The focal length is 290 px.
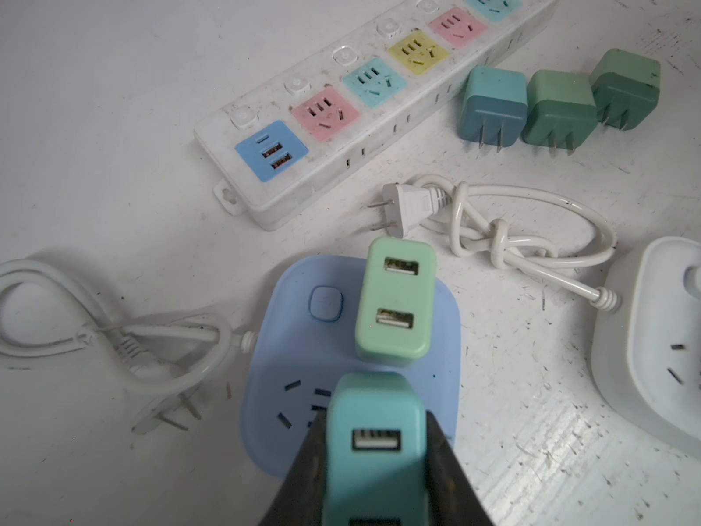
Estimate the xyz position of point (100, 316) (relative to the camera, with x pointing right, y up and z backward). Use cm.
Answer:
(-14.5, -2.9, -18.6)

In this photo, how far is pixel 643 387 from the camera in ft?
0.419

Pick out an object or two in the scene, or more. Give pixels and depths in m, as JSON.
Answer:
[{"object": "blue socket block", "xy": [282, 355], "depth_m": 0.140}, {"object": "white socket block", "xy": [664, 327], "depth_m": 0.135}, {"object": "teal plug", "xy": [376, 454], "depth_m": 0.075}, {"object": "light green plug", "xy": [394, 300], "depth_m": 0.104}]

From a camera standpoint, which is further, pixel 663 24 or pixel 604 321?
pixel 663 24

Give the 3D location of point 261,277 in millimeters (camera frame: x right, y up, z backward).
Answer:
(-54, -8, -190)

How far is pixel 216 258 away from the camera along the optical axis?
196 mm

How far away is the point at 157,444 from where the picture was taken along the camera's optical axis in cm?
16.3

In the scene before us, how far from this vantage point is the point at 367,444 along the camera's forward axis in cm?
7.5

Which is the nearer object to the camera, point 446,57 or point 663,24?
point 446,57

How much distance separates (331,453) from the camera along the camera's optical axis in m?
0.076

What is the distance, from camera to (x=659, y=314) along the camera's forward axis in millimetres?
137

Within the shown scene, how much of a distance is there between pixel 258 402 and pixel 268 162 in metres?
0.123

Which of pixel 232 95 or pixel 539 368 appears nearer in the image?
pixel 539 368

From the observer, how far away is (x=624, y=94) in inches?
7.57

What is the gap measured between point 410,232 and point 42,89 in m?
0.315

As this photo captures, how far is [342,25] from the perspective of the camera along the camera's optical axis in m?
0.266

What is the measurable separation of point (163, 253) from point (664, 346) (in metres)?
0.283

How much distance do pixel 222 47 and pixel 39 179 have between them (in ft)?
0.545
